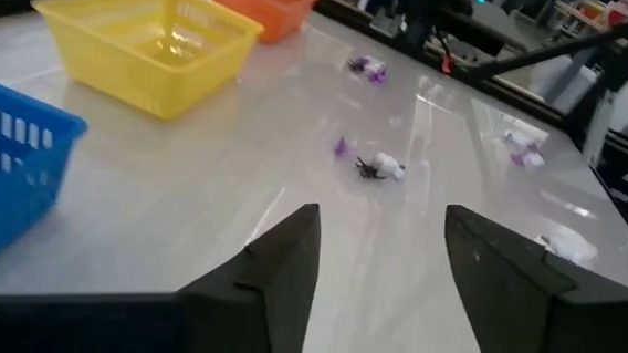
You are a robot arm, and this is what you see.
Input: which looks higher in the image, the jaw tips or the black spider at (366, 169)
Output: the black spider at (366, 169)
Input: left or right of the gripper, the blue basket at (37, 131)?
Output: left
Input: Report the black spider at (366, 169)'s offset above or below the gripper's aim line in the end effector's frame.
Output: down: 0.073 meters
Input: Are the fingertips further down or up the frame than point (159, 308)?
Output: up
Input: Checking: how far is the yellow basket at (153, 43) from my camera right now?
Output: approx. 0.368 meters
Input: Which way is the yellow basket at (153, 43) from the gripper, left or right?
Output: left
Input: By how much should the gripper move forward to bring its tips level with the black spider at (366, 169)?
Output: approx. 0.223 meters
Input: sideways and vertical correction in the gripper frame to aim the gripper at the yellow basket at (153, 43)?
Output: left: 0.217 meters; up: 0.040 meters
